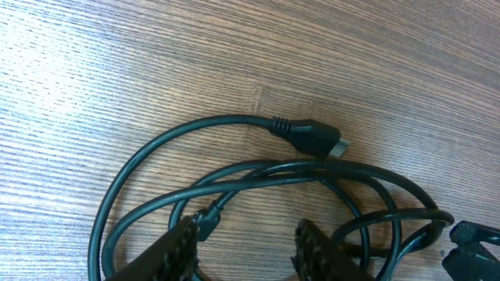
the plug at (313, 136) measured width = 2 centimeters.
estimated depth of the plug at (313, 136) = 15 centimeters.
